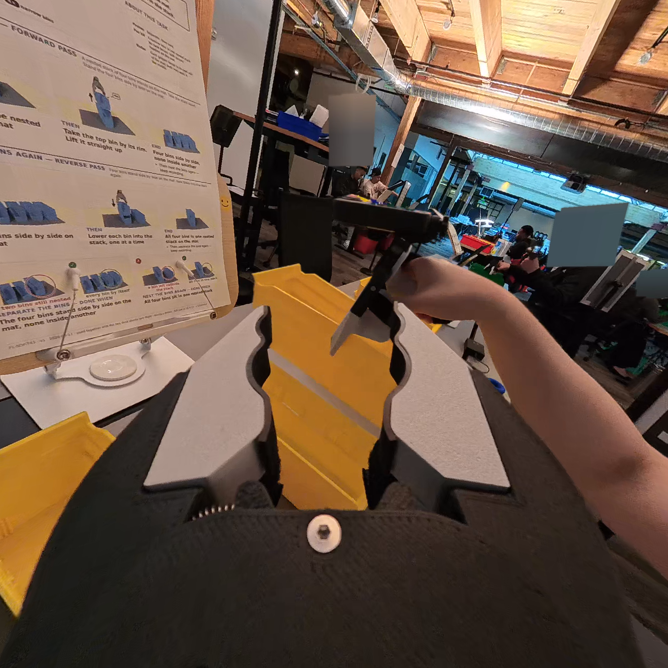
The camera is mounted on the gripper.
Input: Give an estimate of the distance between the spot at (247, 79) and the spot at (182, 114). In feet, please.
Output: 18.6
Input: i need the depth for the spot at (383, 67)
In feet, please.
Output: 15.2
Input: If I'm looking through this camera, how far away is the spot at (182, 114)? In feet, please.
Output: 1.3
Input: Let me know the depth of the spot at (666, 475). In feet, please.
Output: 0.9
